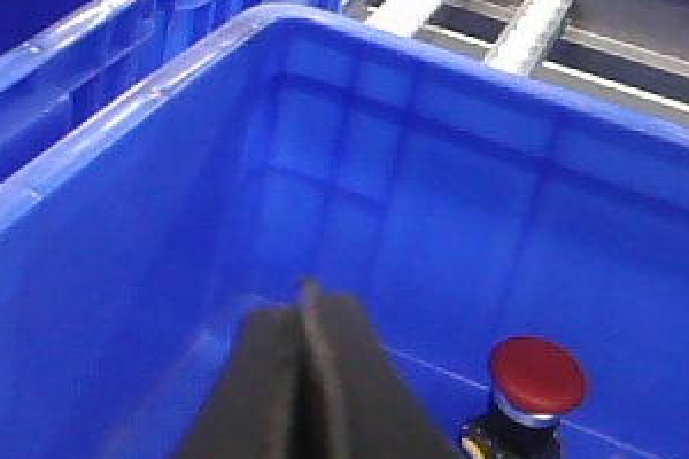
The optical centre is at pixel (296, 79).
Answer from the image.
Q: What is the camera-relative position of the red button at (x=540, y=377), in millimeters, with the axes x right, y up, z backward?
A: (92, -112, -423)
